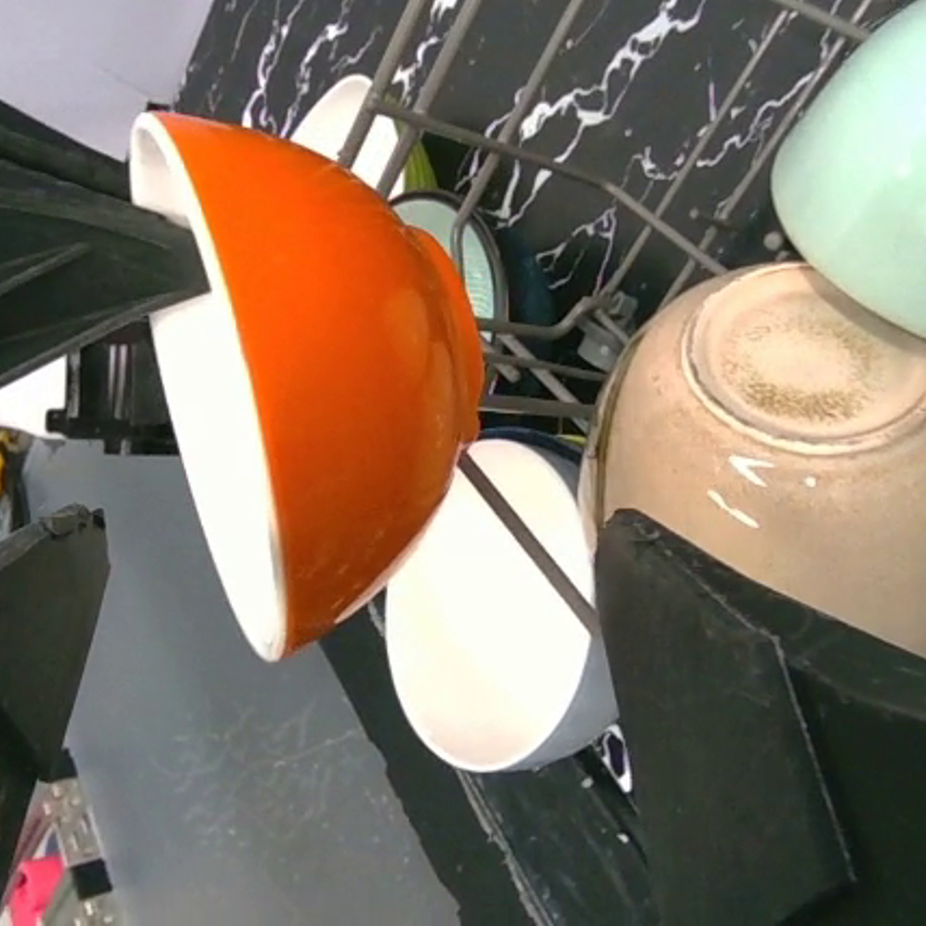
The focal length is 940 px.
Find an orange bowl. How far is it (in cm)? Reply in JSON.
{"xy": [319, 362], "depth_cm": 15.4}
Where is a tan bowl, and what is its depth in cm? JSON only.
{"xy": [790, 438], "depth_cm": 20.8}
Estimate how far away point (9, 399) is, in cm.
48.8
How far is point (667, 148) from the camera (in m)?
0.402
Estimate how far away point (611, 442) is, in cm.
24.3
